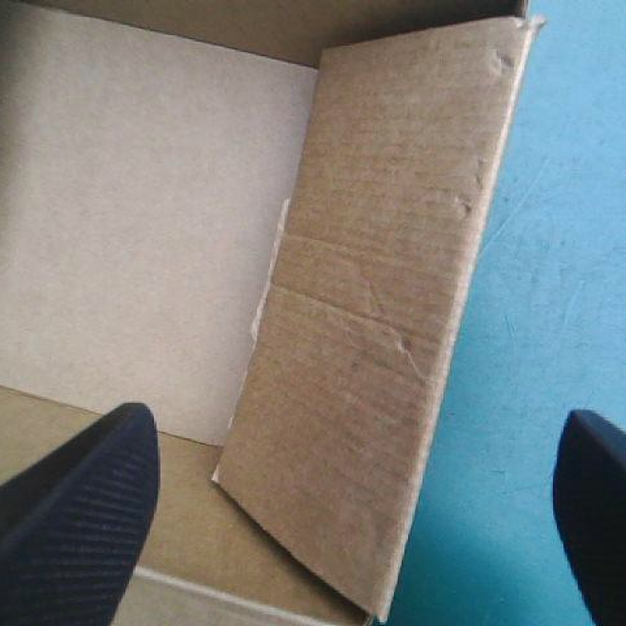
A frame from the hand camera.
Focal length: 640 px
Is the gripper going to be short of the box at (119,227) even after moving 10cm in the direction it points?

yep

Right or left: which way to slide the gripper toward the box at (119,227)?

Left.

